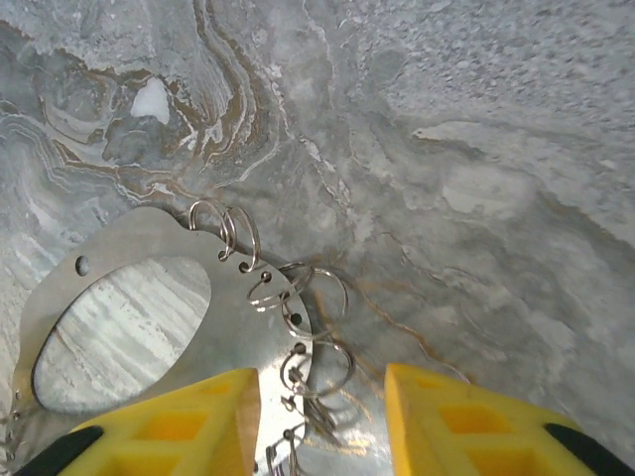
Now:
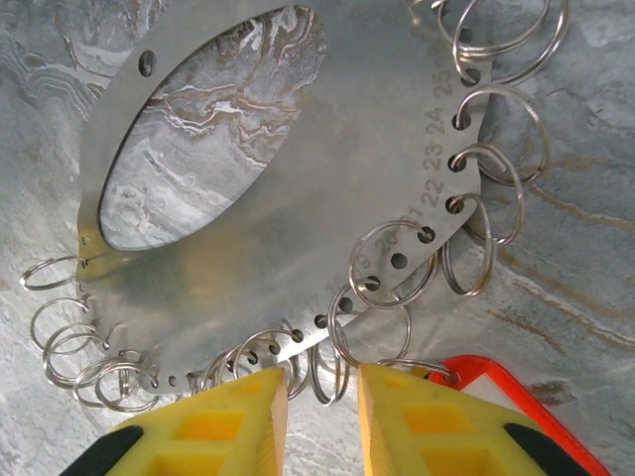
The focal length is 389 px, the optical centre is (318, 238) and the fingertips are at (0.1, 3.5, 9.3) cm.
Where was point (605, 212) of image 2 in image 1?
[404, 323]
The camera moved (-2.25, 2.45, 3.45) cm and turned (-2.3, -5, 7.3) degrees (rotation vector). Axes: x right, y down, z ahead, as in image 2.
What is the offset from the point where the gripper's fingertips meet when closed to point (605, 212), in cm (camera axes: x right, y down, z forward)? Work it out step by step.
Same point in image 1: (404, 323)
Lens distortion: small
With the camera's turn undone = (404, 323) rotated by (2.3, 5, -7.3) degrees = (449, 295)
Parallax in x = 449 − 605 = -156 px
Pixels from centre = 449 − 318 = 131 px
Depth = (focal length × move right − pixels from centre × move ahead) ÷ parallax = (389 × (-2.25) − 131 × 3.45) ÷ (-156) = (-875.25 − 451.95) ÷ (-156) = -1327.2 ÷ (-156) = 8.5 cm
Right of the camera = (x − centre x) × depth ÷ focal length = (605 − 318) × 8.5 ÷ 389 = 6.3 cm
Down from the camera = (y − centre y) × depth ÷ focal length = (212 − 238) × 8.5 ÷ 389 = -0.6 cm
Offset = (right, down, depth) − fingertips = (6.3, -0.6, 8.5) − (0.1, 3.5, 9.3) = (6.2, -4.1, -0.8) cm
Between the fingers? no
